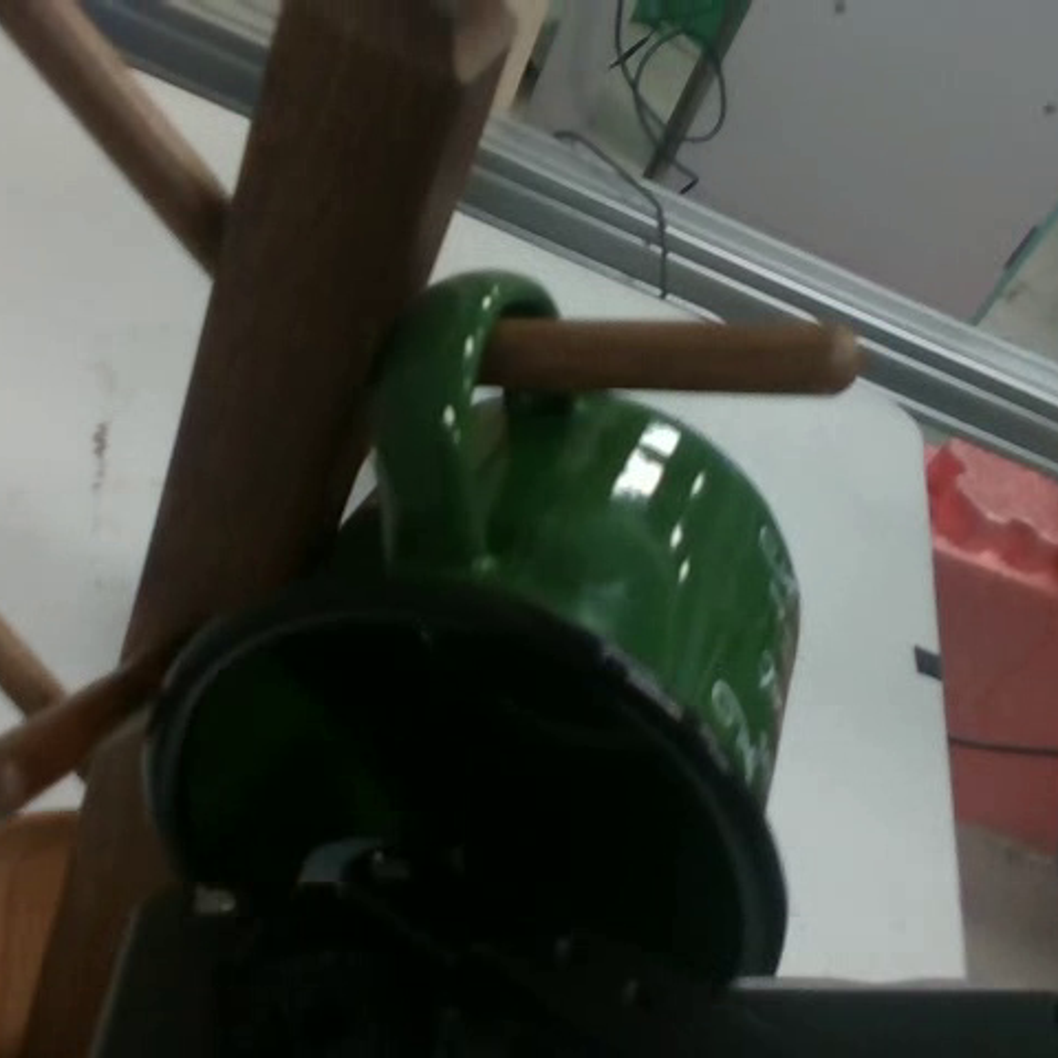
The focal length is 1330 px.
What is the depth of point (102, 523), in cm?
51.8
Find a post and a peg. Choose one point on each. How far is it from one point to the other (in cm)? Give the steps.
Post: at (338, 263), depth: about 17.0 cm
Peg: at (677, 351), depth: about 16.6 cm
Difference across the image: about 4.4 cm
Depth difference = 17.0 - 16.6 = 0.4 cm
Distance = sqrt(difference across the image^2 + depth difference^2) = sqrt(4.4^2 + 0.4^2) = 4.4 cm
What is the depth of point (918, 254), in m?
1.231
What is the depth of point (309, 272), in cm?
17.1
